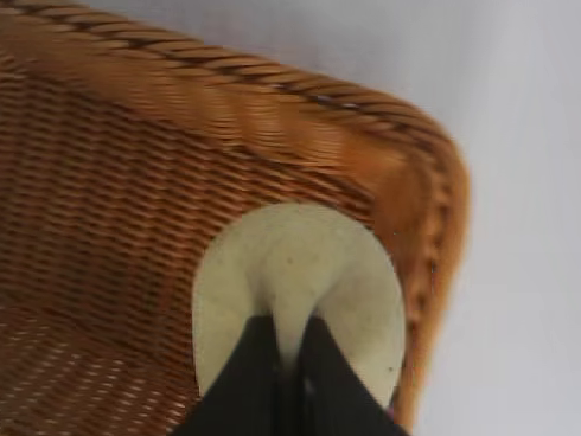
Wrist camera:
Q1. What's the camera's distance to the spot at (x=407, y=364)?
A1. 0.211 m

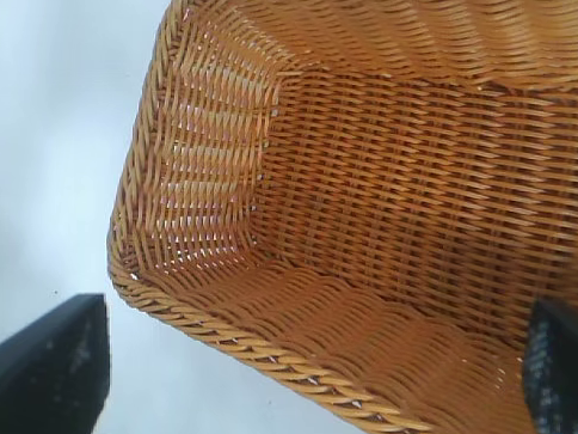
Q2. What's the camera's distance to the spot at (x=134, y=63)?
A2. 0.495 m

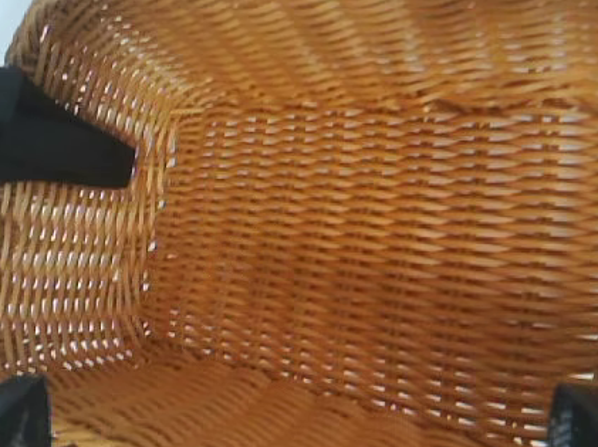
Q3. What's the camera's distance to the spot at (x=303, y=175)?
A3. 0.340 m

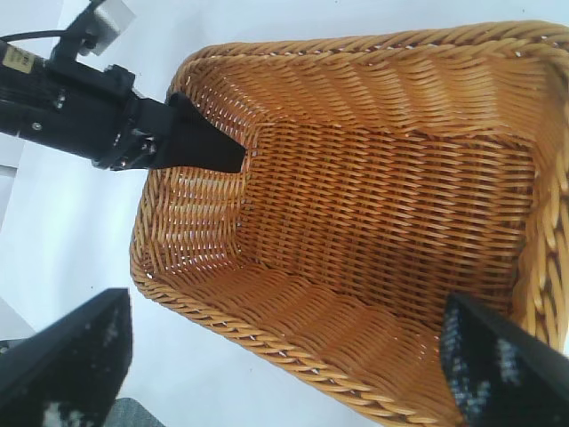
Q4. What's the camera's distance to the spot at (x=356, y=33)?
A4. 0.356 m

